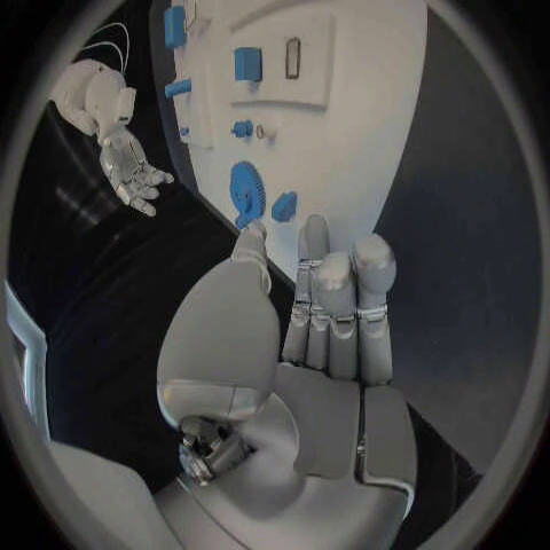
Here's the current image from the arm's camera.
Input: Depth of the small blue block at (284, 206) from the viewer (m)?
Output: ~0.129 m
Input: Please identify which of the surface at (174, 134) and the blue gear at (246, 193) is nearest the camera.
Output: the blue gear at (246, 193)
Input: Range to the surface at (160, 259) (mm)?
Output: ~610 mm
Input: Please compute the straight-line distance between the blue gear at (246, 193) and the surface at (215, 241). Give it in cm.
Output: ~55.6 cm
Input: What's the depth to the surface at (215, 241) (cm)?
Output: ~66.6 cm
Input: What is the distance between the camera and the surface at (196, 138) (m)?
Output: ~0.200 m
